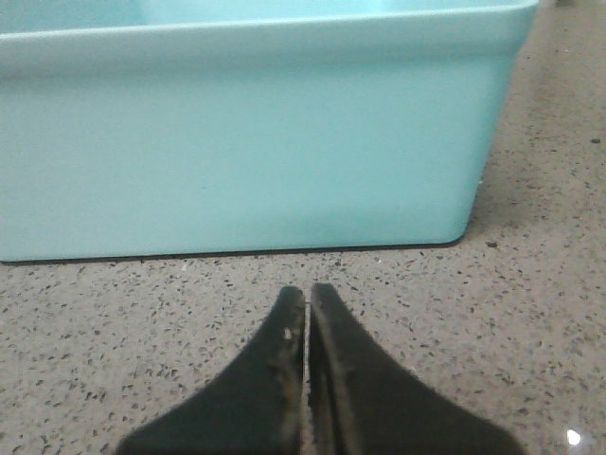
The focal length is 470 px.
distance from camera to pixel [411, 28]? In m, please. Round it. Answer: Approx. 0.15 m
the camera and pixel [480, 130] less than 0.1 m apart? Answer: No
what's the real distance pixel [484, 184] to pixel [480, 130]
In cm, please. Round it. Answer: Approx. 9 cm
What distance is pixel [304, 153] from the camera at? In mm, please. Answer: Approx. 183 mm
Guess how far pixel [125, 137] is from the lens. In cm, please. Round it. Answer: Approx. 18 cm
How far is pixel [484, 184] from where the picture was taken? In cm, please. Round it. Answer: Approx. 26 cm
